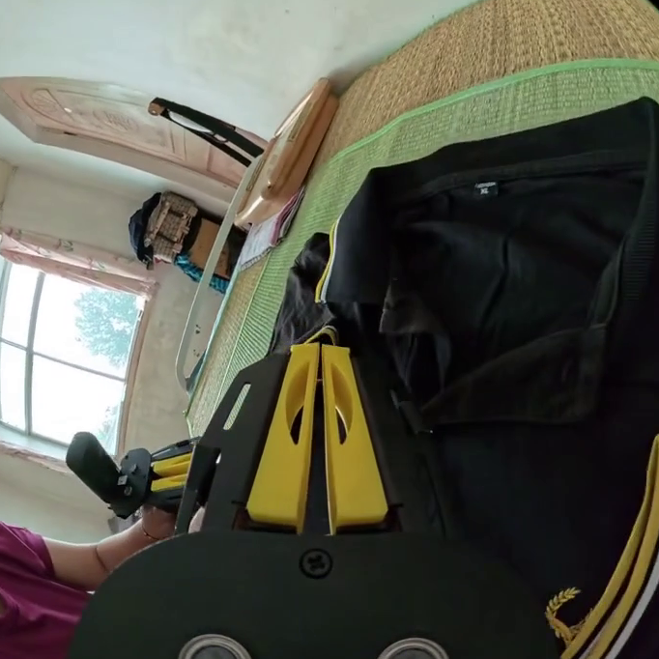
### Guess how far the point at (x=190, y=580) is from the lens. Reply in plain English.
The point at (x=190, y=580) has a depth from the camera of 3.3 cm.

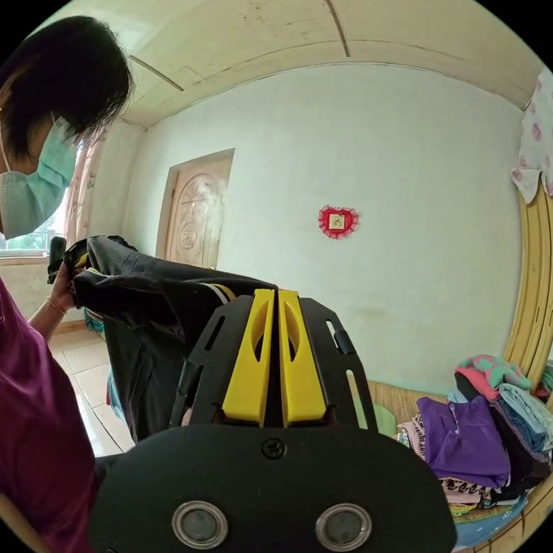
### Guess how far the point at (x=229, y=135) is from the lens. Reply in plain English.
The point at (x=229, y=135) has a depth from the camera of 186.1 cm.

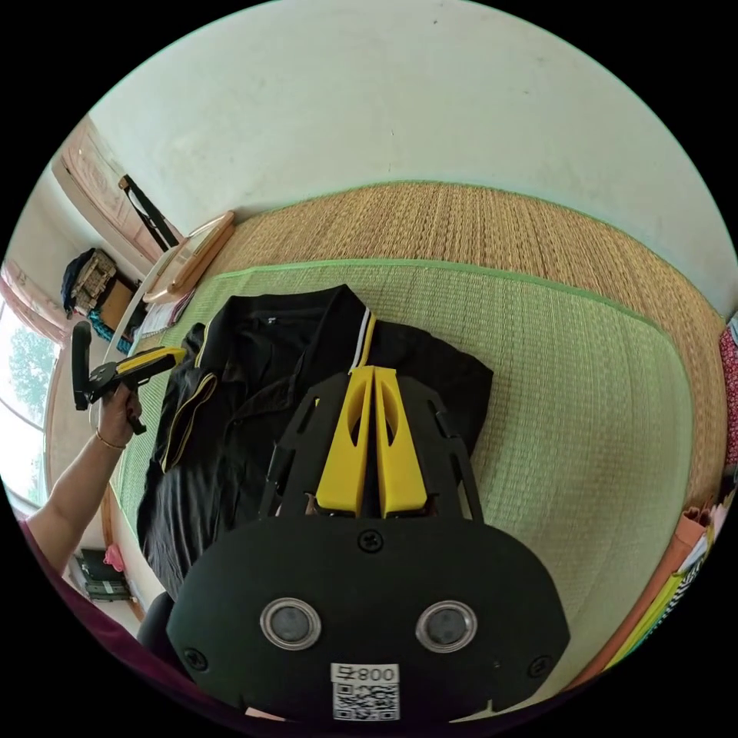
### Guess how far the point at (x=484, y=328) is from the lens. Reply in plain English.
The point at (x=484, y=328) has a depth from the camera of 22.9 cm.

